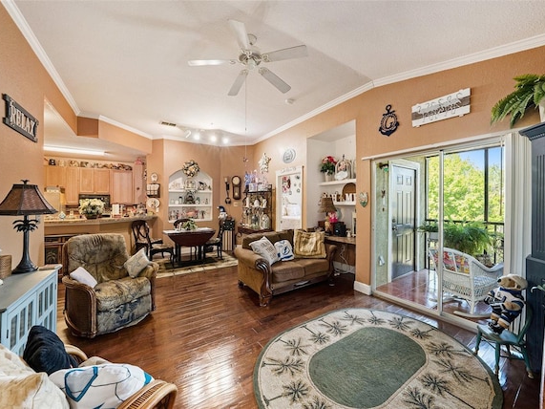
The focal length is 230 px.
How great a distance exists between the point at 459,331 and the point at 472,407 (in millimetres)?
1096

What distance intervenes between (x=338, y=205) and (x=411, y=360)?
2.80m

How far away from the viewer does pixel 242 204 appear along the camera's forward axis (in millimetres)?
6271

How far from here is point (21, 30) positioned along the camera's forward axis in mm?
2083

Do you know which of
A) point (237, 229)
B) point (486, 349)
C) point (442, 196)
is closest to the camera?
point (486, 349)

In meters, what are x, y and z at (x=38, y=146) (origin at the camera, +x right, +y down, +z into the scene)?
(-2.50, -0.62, 2.54)

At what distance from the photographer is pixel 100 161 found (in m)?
6.65

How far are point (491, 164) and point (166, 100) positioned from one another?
4349mm

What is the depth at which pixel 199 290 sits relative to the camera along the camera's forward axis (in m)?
3.51

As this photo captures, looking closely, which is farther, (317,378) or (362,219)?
(362,219)

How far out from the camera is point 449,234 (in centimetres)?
277

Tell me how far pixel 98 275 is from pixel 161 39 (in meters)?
2.63

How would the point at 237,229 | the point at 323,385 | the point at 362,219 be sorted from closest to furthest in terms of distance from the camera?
the point at 323,385
the point at 362,219
the point at 237,229

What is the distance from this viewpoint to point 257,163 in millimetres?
6007

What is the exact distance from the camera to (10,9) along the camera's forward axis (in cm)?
188

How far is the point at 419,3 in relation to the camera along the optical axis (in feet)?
5.91

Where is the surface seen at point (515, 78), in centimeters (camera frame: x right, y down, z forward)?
(205, -106, 194)

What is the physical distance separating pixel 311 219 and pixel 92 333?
343cm

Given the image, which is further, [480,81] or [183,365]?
[480,81]

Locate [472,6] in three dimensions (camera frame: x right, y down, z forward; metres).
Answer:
(1.56, -1.54, 1.80)

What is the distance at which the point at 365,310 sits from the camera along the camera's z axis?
2869 mm

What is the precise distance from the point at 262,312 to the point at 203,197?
4.29m
